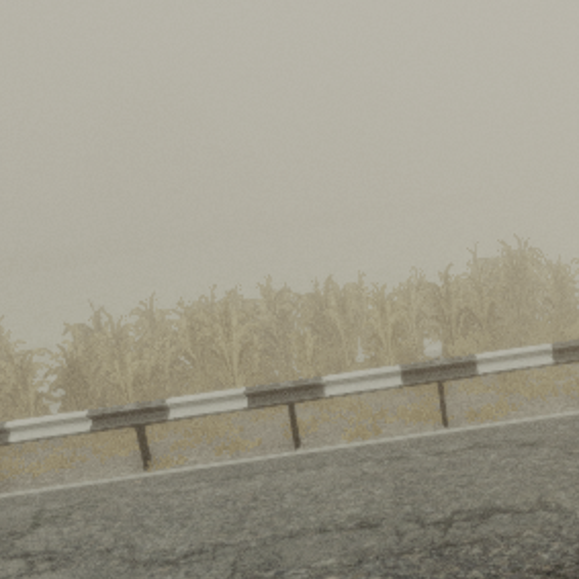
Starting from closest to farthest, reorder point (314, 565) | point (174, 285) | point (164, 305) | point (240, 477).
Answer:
point (314, 565)
point (240, 477)
point (164, 305)
point (174, 285)

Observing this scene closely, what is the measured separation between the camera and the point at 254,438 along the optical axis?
9.83 meters

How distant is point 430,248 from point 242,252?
2269 centimetres

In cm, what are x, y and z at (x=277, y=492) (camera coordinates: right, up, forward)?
(-7, -222, 734)

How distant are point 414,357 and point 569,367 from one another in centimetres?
316

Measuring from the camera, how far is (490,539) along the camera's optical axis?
211 inches

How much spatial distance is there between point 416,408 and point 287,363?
4902 mm

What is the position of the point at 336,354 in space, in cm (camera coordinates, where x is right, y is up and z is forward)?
(95, -121, 1217)

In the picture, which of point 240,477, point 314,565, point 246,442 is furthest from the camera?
point 246,442

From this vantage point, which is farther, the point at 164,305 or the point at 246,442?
the point at 164,305

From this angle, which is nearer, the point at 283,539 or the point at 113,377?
the point at 283,539

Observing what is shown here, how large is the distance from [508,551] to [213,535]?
2.89 m

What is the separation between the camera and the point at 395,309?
11030mm

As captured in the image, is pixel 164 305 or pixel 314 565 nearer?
pixel 314 565

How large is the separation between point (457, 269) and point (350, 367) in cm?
1650

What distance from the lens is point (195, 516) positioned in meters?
7.16

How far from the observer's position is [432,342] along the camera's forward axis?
14551 mm
